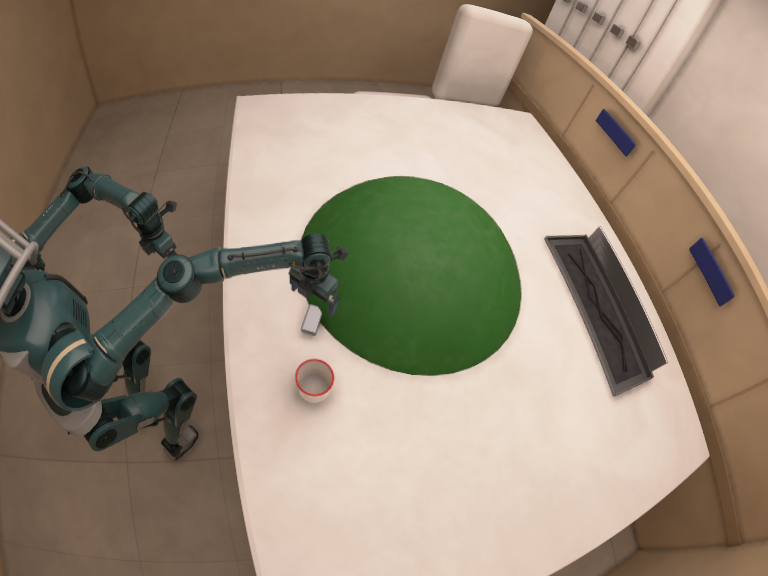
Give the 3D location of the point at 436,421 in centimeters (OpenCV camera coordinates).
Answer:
(15.6, 39.7, 103.4)

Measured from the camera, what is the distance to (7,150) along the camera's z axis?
53.88 inches

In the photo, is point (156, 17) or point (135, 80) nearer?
point (156, 17)

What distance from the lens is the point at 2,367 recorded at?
51.90 inches

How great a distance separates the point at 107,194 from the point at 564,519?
161.9cm

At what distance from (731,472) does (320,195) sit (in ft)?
7.638

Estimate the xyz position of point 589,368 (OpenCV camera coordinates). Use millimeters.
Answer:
(789, 309, 1233)

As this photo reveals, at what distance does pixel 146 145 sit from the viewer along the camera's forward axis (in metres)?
2.403

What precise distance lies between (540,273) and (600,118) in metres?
1.129

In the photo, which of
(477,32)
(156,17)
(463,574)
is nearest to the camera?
(463,574)

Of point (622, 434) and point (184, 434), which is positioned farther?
point (184, 434)

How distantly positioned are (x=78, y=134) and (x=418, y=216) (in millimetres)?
3387

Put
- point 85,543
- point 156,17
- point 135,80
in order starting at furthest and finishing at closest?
point 135,80, point 156,17, point 85,543

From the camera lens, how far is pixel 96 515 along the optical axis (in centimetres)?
114.9

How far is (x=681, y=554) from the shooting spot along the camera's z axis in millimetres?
1144

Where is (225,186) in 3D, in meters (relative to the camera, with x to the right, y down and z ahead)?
(-1.101, -0.705, 2.318)

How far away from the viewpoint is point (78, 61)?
2060mm

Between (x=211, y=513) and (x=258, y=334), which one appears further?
(x=211, y=513)

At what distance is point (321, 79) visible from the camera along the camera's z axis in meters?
3.265

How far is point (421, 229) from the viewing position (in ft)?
3.585

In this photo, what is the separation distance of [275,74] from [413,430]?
3455mm

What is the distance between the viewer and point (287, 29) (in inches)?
105.94

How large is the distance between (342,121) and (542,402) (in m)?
1.539
